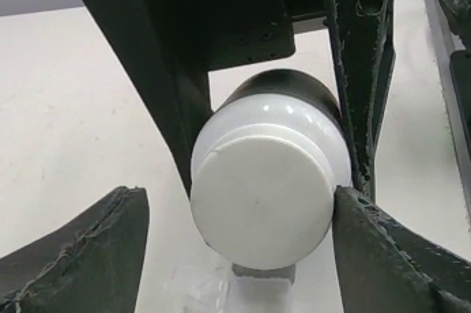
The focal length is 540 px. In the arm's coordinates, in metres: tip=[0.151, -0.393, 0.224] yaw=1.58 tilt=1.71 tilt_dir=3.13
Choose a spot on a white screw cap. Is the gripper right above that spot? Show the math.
White screw cap: at (260, 178)
Where the gripper would land: (237, 200)
Gap right in the picture: about 0.008 m
Gap up in the picture: about -0.001 m
Picture right, in the arm's axes = (cos(yaw), sin(yaw)) = (cos(1.58), sin(1.58)) = (-0.009, 1.000)
Picture up, in the arm's axes = (-sin(yaw), cos(yaw)) = (-1.000, -0.009)
Move = gap right * picture right + gap up * picture up = 0.008 * (-0.009, 1.000) + (-0.001) * (-1.000, -0.009) = (0.001, 0.008) m
Goal = tip + move = (0.151, -0.393) + (0.001, 0.008) = (0.152, -0.385) m
Distance to move = sqrt(0.001^2 + 0.008^2) = 0.008 m
Lined up (within 0.02 m)? 0.008 < 0.02, so yes
